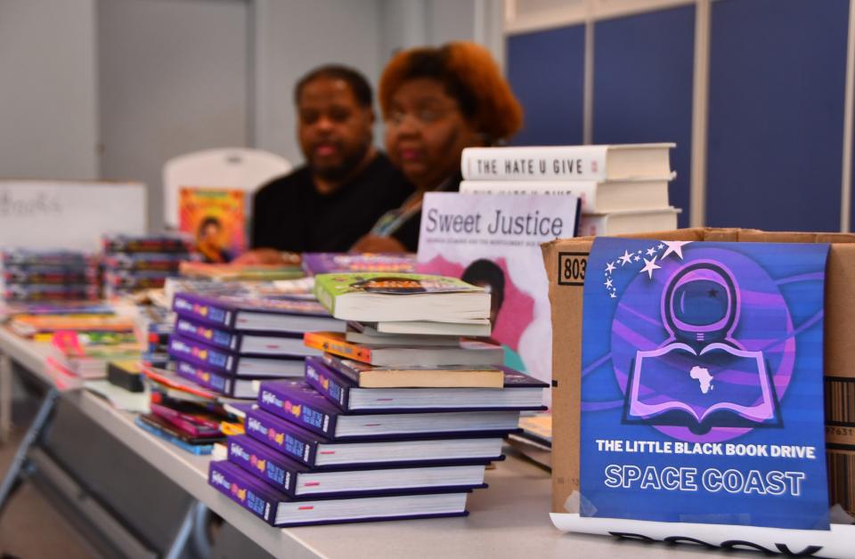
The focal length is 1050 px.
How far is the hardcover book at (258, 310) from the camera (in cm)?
146.2
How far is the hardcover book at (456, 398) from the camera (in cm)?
109.6
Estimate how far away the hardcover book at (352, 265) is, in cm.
173.5
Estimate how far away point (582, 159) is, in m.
1.449
